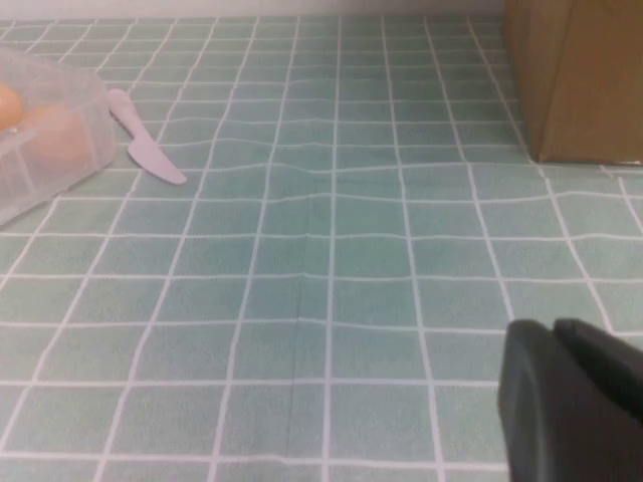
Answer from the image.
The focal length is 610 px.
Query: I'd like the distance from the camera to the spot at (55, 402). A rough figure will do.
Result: around 29cm
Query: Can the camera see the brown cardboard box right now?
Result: yes
